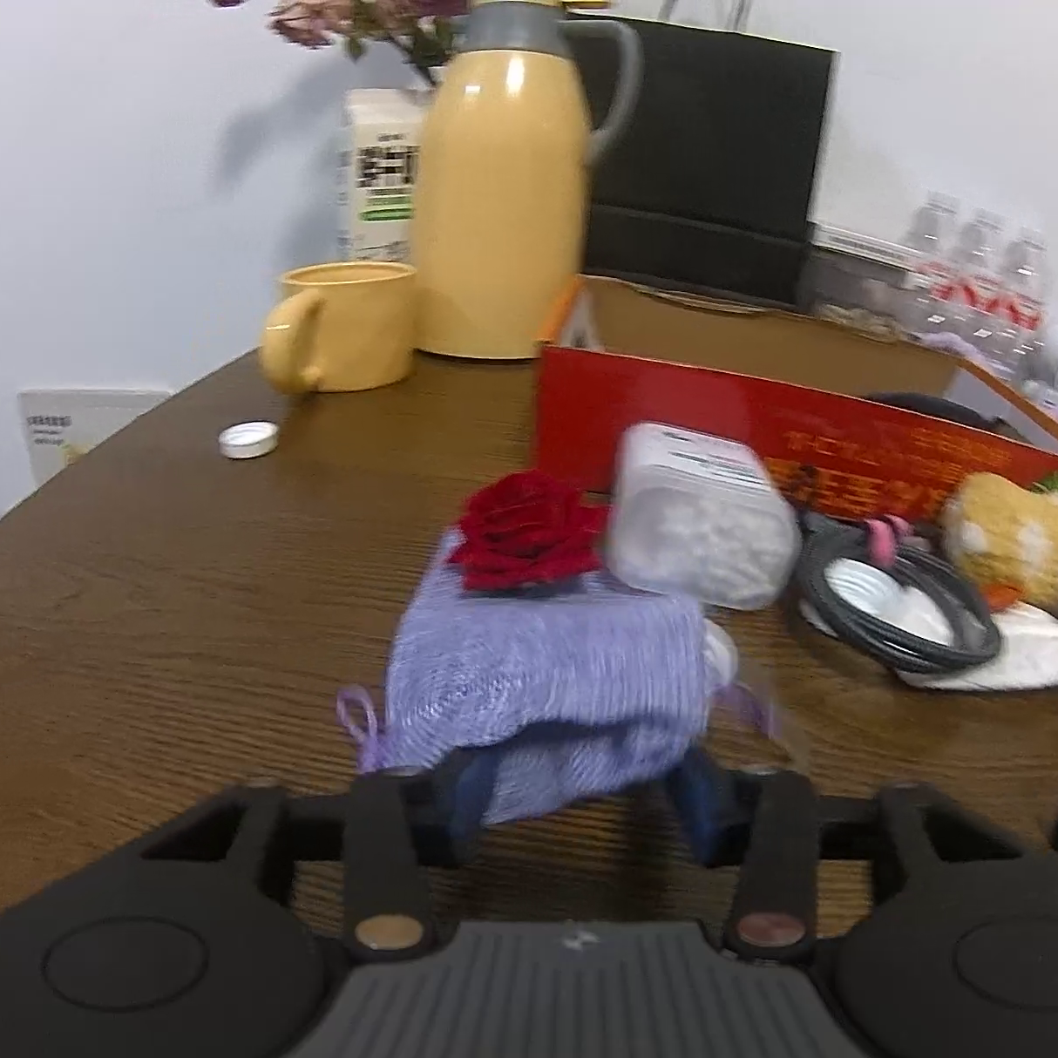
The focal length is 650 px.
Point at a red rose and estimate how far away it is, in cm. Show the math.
Position in the image: (526, 532)
Edges: (464, 540), (607, 514)
Size in pixels = √((607 − 464)² + (540 − 514)²) = 145 px
True size ≈ 5.2 cm
Depth = focal length × true size / size in pixels = 650 × 5.2 / 145 = 23.3 cm
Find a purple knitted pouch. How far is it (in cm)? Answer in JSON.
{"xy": [552, 663], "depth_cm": 15.0}
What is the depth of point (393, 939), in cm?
5.8
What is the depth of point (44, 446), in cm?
87.8
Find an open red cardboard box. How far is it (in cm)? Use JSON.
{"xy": [805, 428], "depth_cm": 28.3}
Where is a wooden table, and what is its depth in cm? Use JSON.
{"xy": [108, 628], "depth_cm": 19.7}
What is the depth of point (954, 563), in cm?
26.3
